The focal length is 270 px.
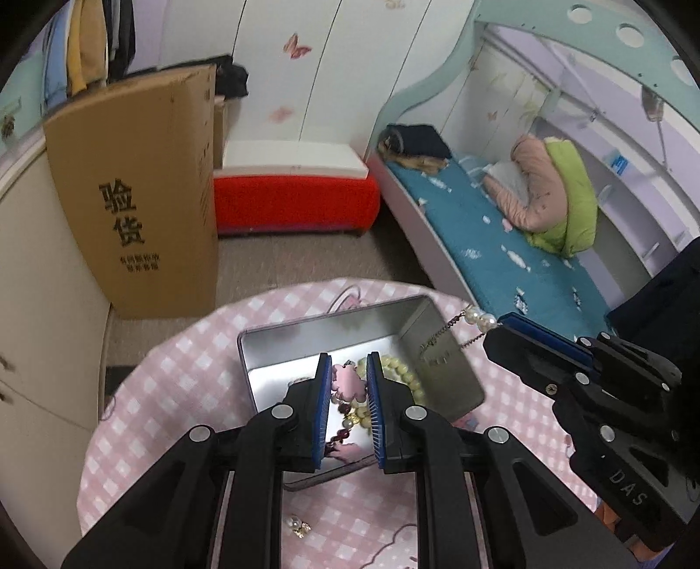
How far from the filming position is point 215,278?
1.008 m

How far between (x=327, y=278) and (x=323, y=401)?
3.719ft

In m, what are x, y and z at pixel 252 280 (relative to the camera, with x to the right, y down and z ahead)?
(-0.423, -0.056, 1.105)

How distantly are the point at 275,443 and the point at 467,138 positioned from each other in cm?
185.0

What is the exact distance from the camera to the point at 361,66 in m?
0.950

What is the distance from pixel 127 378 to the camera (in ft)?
0.520

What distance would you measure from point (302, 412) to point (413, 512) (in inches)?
6.58

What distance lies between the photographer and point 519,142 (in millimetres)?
1122

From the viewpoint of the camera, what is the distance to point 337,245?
135.8 centimetres

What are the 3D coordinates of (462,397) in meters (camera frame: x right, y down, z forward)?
(0.082, 0.078, 0.180)

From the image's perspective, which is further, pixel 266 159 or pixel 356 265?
pixel 356 265

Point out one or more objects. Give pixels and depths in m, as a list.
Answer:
- desk [183,372]: 0.180 m
- open tin [442,350]: 0.197 m

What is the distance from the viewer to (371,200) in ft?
4.030

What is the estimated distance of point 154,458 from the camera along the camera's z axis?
0.131 meters

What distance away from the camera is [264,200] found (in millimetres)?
1045

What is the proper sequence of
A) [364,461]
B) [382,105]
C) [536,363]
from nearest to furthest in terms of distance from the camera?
1. [536,363]
2. [364,461]
3. [382,105]

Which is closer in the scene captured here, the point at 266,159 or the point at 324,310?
the point at 324,310

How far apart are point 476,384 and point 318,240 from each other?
4.121ft
